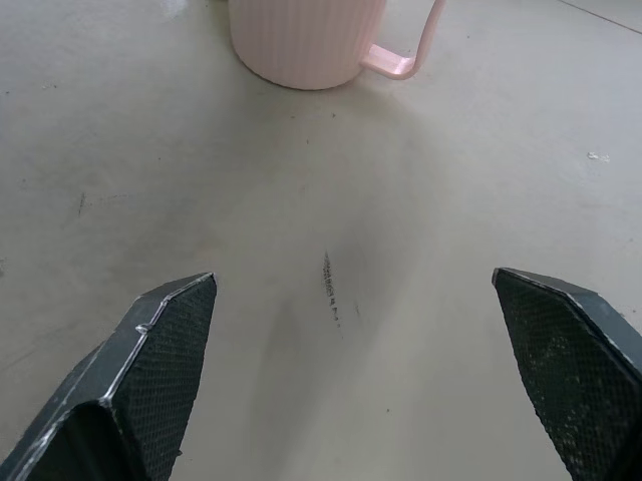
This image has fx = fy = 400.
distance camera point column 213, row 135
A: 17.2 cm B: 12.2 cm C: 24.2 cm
A
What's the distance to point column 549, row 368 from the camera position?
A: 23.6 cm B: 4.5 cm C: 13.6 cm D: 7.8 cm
D
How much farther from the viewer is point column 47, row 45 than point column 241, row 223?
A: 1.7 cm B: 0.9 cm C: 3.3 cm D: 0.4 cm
C
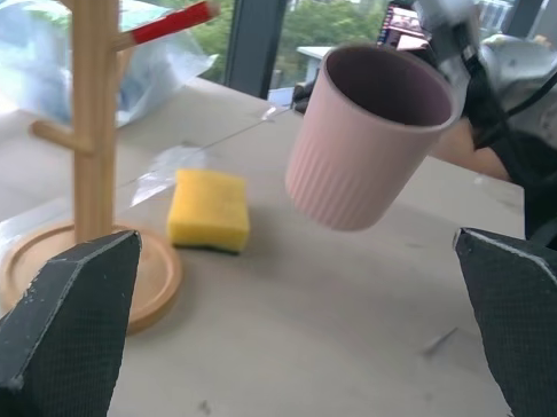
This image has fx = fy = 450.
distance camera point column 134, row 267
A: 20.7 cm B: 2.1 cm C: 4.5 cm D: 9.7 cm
D
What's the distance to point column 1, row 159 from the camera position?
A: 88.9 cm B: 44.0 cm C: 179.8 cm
B
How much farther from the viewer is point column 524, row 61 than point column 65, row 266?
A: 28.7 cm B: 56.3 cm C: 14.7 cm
A
